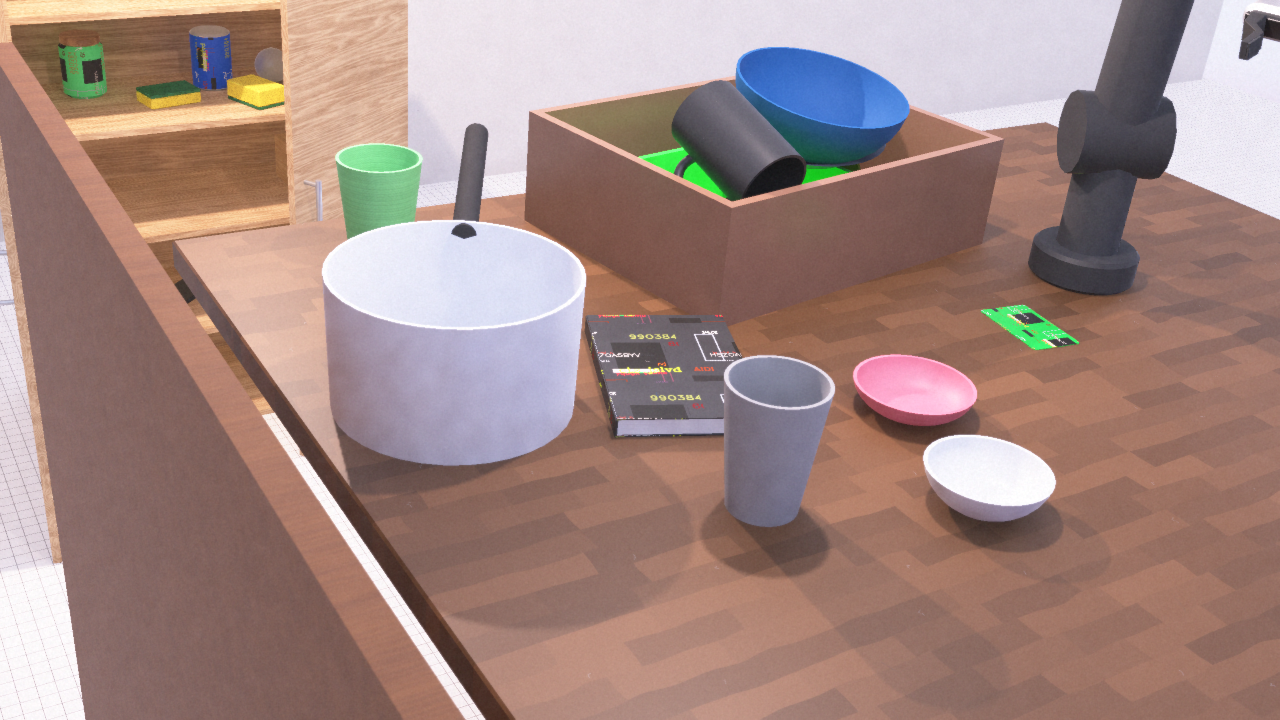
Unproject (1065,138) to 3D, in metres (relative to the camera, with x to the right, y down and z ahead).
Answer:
(0.430, -0.224, 1.371)

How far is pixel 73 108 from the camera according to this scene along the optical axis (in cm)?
245.7

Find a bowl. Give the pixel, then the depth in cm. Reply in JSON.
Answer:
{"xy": [914, 389], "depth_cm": 116.3}

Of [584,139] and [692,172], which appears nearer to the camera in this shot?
[584,139]

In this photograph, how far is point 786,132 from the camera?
4.468ft

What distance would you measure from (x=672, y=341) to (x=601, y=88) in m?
3.12

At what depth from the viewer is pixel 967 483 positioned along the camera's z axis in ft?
3.40

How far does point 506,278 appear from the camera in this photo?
114.1 cm

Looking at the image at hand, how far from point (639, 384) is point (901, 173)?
0.40 m

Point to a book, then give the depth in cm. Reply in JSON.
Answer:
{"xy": [662, 372], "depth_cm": 112.9}

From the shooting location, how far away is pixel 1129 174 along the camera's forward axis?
4.420 feet

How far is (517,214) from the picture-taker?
145.3cm

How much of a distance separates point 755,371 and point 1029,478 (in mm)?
231

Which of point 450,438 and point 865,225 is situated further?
point 865,225

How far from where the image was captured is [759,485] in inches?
37.42

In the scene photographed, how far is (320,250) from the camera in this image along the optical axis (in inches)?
52.34

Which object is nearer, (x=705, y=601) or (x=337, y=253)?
(x=705, y=601)

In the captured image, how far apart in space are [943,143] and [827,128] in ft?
0.65

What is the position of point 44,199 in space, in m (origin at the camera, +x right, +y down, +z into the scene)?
(-0.457, -0.123, 1.040)
